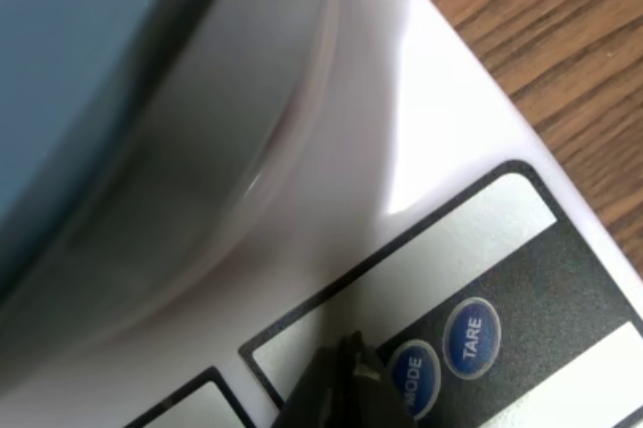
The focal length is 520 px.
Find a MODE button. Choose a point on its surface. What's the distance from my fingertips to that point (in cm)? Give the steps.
Where the fingertips would meet: pixel (348, 375), depth ≈ 9.5 cm
MODE button: pixel (411, 376), depth ≈ 10.1 cm
Ahead = object depth − fingertip depth = 10.1 − 9.5 = 0.6 cm
Right of the fingertips ≈ 1.2 cm
Down from the fingertips ≈ 0.2 cm
Straight-line distance = √(ahead² + right² + down²) = √(0.6² + 1.2² + 0.2²) = 1.4 cm
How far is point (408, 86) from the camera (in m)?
0.11
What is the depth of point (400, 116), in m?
0.10
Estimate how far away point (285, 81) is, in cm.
10.7
